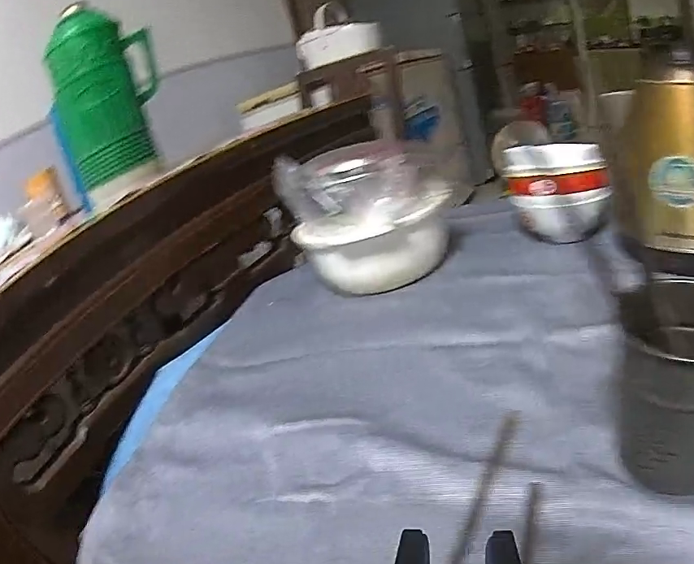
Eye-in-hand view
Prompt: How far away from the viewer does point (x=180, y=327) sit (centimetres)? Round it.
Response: 62cm

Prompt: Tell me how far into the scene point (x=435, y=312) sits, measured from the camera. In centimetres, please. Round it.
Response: 49cm

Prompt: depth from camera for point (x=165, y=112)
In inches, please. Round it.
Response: 71in

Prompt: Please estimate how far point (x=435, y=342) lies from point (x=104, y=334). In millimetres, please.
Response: 366mm

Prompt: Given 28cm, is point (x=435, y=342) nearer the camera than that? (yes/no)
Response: no

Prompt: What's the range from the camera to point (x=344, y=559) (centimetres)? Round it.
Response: 26cm

